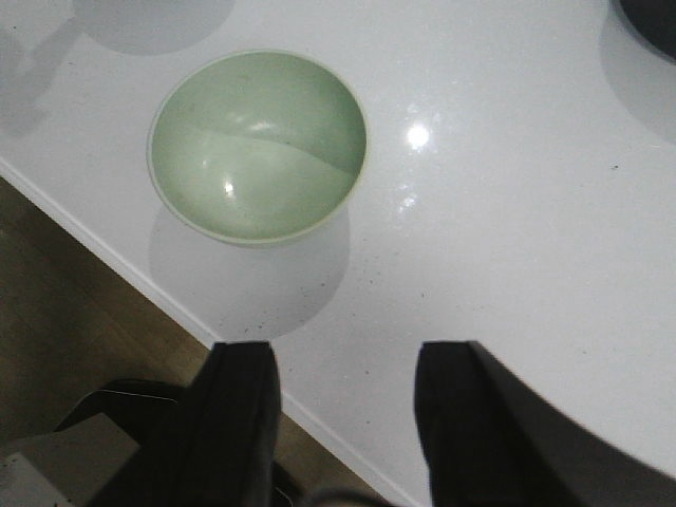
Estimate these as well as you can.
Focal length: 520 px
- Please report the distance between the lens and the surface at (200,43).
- 41.5cm.
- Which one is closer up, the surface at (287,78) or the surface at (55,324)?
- The surface at (287,78).
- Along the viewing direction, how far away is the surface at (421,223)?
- 36.0cm.
